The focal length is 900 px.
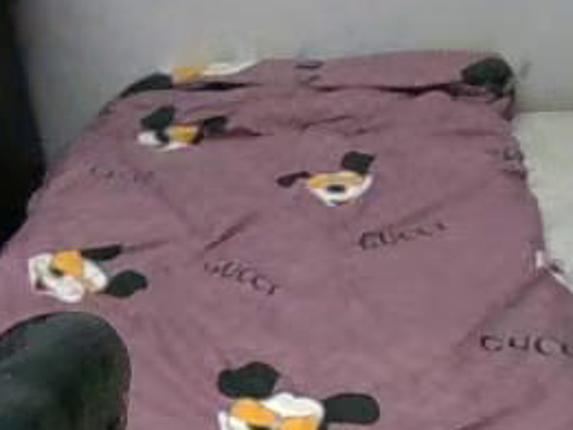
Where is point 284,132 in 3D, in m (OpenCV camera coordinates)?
(-0.003, -0.109, 1.241)

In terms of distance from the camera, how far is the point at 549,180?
112.8 centimetres

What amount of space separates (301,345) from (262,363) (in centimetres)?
4.1

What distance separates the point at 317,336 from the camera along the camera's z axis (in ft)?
2.614

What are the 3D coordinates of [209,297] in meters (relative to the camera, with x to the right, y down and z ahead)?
(-0.075, 0.081, 0.878)

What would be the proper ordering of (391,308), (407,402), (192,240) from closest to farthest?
1. (407,402)
2. (391,308)
3. (192,240)

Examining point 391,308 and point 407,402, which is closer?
point 407,402

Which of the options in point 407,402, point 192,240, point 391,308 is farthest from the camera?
point 192,240

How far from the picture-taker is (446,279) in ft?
2.815

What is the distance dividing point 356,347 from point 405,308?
0.242 ft

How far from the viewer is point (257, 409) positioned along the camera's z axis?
2.321 ft

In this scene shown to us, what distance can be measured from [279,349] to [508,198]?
0.370 meters

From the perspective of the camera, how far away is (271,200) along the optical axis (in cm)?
105.9

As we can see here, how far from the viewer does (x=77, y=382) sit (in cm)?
8.7

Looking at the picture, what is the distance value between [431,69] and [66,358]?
126.8 centimetres

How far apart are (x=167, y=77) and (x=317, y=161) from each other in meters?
0.355

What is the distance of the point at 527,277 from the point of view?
0.844m

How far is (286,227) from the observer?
39.33 inches

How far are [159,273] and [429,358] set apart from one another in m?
0.322

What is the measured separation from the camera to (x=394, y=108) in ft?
4.136

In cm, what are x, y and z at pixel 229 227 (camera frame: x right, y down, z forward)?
(-6.4, 1.5, 100.9)
